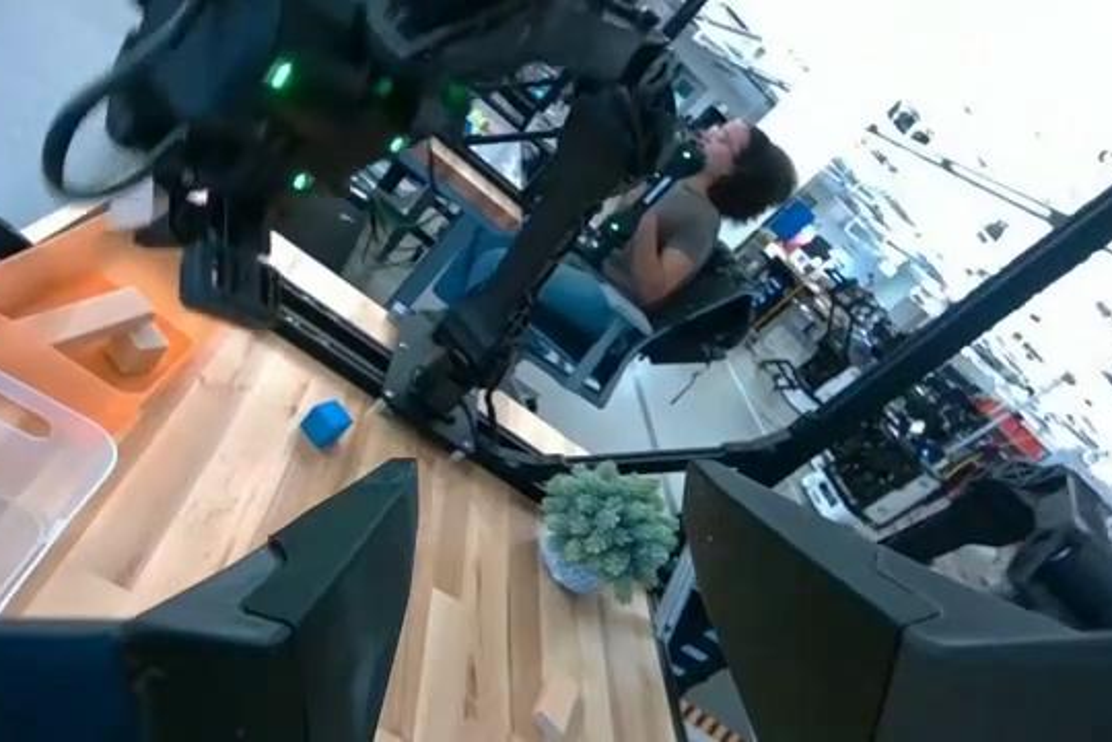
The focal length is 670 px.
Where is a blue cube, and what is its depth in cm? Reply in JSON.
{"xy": [326, 423], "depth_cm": 62.3}
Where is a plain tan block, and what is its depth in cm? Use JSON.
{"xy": [139, 347], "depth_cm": 52.2}
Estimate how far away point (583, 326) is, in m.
2.151
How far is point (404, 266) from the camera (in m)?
2.791
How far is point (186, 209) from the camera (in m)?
0.351
